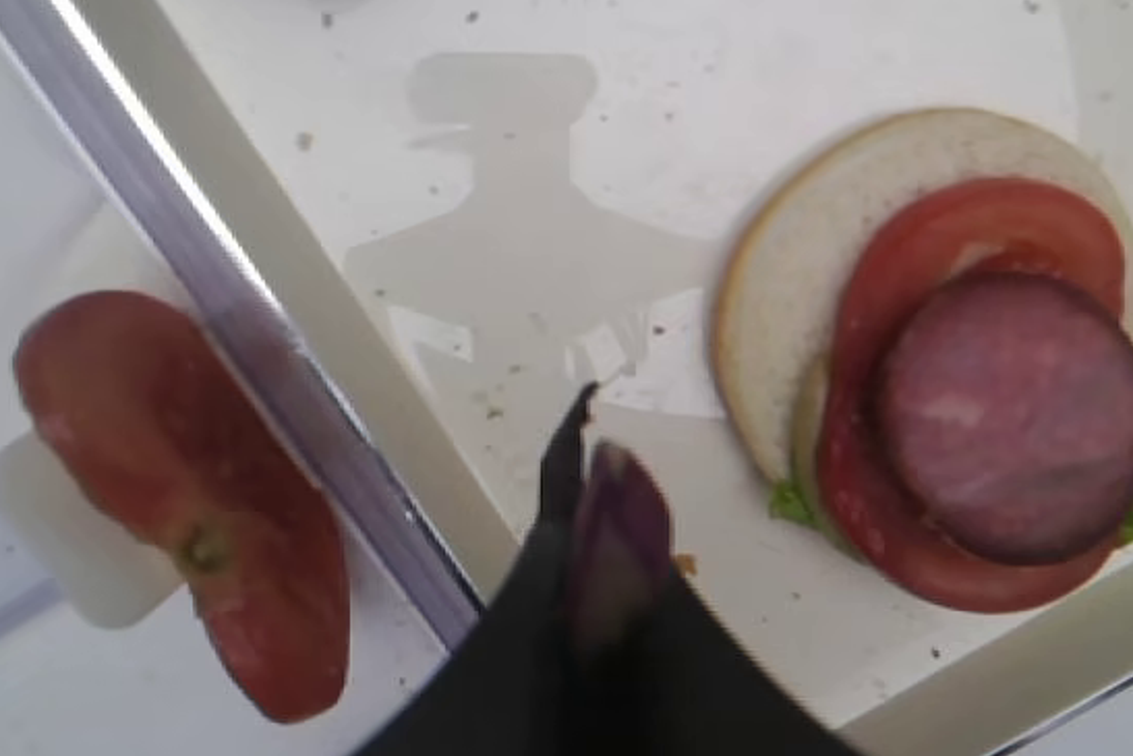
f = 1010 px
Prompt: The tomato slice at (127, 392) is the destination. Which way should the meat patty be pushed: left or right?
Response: left

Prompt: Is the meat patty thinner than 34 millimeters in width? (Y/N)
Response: N.

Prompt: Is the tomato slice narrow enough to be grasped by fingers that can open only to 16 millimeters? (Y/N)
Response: N.

